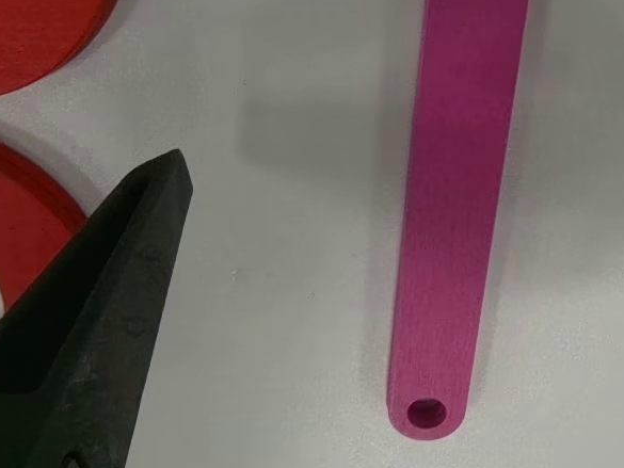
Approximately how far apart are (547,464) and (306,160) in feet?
0.325

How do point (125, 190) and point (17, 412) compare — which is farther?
point (125, 190)

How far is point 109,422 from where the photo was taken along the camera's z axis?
9.2 cm

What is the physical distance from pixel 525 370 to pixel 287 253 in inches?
2.44

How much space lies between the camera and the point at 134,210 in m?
0.108

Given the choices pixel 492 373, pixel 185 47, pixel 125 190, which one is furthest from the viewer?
pixel 492 373

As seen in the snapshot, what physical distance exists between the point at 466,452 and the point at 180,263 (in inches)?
3.28

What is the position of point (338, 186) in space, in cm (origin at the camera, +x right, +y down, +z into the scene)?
(0.6, -1.0, 14.1)

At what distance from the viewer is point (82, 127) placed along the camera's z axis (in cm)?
14.2

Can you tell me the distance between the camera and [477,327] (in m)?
0.144

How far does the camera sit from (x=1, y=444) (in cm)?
7.4

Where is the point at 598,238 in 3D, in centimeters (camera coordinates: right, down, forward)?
(6.1, 0.1, 14.0)

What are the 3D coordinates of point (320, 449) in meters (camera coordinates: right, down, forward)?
(0.003, 0.053, 0.173)

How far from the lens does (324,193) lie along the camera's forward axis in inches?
5.61

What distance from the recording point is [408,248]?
0.140 metres

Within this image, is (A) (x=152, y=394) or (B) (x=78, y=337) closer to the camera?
(B) (x=78, y=337)

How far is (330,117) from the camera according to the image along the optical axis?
13.5 centimetres

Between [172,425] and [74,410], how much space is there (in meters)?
0.095

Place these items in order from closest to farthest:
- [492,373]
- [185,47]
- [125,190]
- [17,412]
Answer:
[17,412]
[125,190]
[185,47]
[492,373]

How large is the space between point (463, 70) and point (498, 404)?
0.083m

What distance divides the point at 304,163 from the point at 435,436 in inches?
2.77

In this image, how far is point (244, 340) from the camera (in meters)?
0.161
